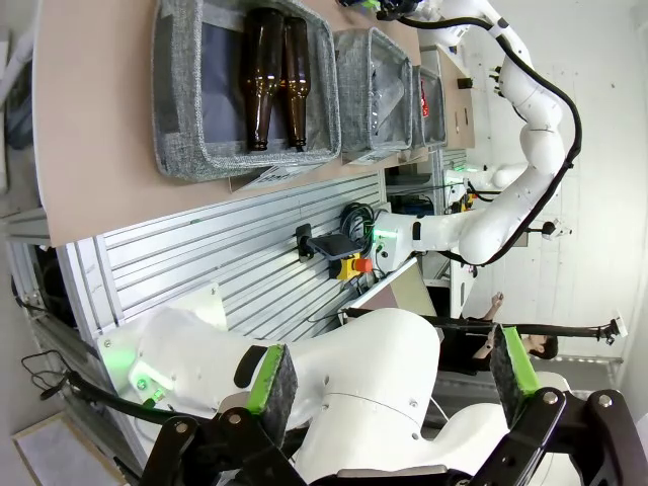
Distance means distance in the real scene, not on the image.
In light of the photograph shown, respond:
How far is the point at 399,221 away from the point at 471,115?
6.272 feet

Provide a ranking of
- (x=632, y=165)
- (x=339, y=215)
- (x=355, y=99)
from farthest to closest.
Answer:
(x=632, y=165) → (x=339, y=215) → (x=355, y=99)

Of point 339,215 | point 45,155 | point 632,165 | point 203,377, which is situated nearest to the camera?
point 45,155

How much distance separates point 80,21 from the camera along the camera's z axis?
0.250m

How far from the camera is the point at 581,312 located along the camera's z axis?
2788 millimetres

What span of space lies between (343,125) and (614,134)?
2.959 metres

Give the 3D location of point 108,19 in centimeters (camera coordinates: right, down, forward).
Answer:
(-21.9, -23.3, 27.6)

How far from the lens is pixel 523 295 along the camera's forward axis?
3068 millimetres

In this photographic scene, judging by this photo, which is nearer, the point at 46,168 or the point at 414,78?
the point at 46,168

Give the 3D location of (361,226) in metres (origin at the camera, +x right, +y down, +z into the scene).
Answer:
(0.113, -0.065, 1.080)

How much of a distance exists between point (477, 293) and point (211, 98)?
340.9 cm

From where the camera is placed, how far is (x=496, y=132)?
2.836 meters

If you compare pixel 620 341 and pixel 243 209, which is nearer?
pixel 243 209

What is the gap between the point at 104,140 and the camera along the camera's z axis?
0.302 meters

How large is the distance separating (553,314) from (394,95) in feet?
10.114

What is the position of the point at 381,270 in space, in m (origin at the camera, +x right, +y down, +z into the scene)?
(0.185, 0.072, 1.172)

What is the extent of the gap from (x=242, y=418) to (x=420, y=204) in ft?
8.183

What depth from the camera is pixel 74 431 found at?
972mm

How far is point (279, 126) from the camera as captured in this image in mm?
506

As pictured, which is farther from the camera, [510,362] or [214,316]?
[214,316]

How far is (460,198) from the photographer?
2.173 meters

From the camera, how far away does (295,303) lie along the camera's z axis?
2.765 ft

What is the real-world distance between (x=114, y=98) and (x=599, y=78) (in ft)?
10.937
